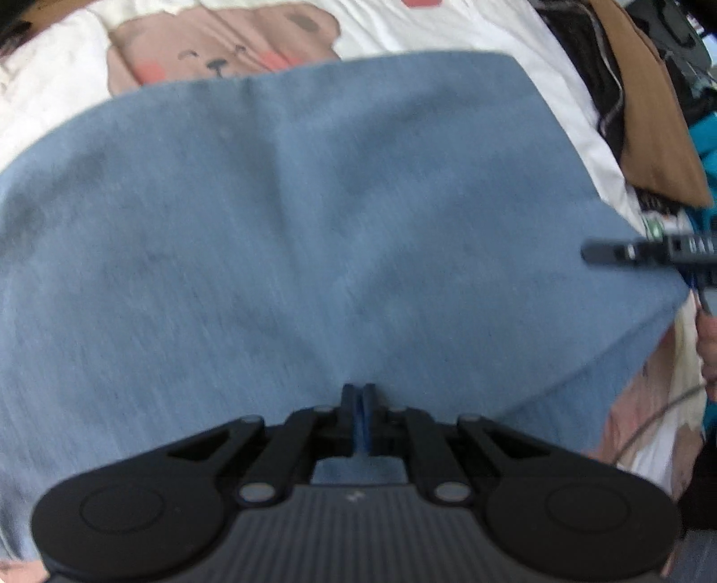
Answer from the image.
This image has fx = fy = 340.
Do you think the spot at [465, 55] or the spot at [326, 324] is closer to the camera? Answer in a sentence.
From the camera's viewpoint, the closer of the spot at [465, 55] and the spot at [326, 324] is the spot at [326, 324].
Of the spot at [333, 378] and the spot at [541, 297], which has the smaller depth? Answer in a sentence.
Depth-wise, of the spot at [333, 378] and the spot at [541, 297], the nearer is the spot at [333, 378].
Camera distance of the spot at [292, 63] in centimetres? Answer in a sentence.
The distance between the camera and the spot at [292, 63] comes out to 19.1 centimeters.
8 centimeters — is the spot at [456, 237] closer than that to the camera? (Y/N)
N
